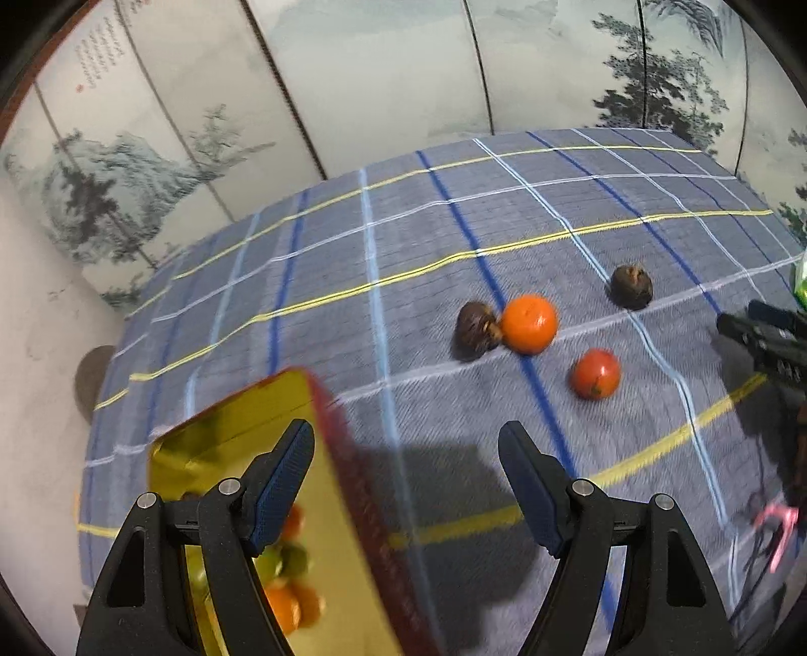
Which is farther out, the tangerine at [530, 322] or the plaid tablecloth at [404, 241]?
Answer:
The plaid tablecloth
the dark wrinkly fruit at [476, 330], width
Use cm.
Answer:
Approx. 3.2cm
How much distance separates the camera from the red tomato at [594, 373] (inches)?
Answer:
Approx. 6.4in
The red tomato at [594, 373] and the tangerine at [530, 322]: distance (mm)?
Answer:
Approx. 54mm
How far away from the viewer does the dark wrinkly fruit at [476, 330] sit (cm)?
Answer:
Approx. 19.5cm
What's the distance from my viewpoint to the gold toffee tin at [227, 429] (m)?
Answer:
Approx. 0.215m
